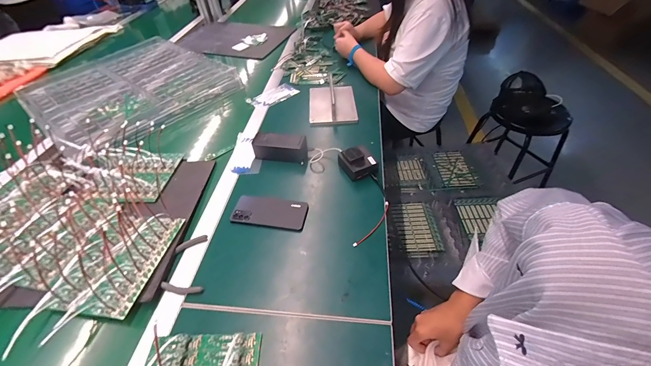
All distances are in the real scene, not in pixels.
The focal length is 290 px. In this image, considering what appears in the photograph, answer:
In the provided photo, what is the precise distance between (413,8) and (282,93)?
1.553 ft

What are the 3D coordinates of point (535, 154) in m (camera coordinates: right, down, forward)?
(1.052, -0.145, 1.435)

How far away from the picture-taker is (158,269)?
51.2 centimetres

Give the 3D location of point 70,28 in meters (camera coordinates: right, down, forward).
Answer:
(-1.278, -0.775, 1.432)

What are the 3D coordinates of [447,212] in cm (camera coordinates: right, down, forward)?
(40.7, 9.8, 95.4)

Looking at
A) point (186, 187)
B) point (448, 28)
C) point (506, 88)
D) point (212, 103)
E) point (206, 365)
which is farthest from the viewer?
point (506, 88)

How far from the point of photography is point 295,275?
0.52 m

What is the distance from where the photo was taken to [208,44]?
1215mm

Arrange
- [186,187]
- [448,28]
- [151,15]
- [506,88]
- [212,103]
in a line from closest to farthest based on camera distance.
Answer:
[186,187] < [448,28] < [212,103] < [506,88] < [151,15]

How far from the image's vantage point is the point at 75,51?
1.20 m

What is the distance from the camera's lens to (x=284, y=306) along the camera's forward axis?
47.8 cm

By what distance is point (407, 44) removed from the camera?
852 mm

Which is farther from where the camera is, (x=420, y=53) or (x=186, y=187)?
(x=420, y=53)

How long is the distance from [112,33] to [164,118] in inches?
37.02

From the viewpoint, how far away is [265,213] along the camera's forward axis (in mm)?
603

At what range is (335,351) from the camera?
427 mm

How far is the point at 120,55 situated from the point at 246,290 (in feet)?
3.79

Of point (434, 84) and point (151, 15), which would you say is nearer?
point (434, 84)

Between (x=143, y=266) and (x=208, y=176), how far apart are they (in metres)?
0.25

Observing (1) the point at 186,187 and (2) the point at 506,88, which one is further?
(2) the point at 506,88

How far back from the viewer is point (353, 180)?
2.158ft

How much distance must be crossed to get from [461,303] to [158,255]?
53.1cm

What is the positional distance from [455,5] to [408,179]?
1.850 ft
